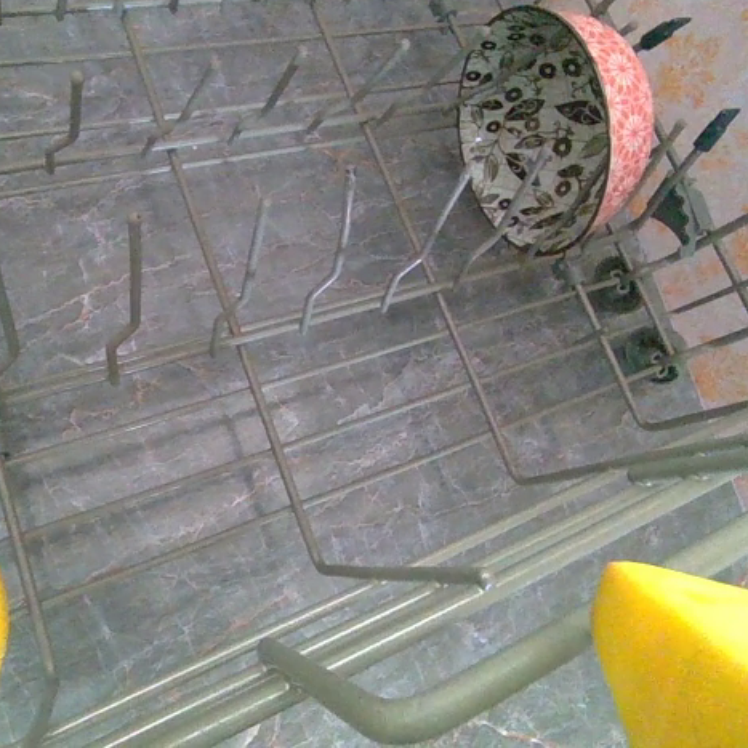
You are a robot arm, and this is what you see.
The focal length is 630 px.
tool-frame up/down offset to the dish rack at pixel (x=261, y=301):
4.5 cm down
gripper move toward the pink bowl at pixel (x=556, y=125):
14.0 cm right, 3.8 cm up, 29.4 cm forward
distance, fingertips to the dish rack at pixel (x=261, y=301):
24.7 cm
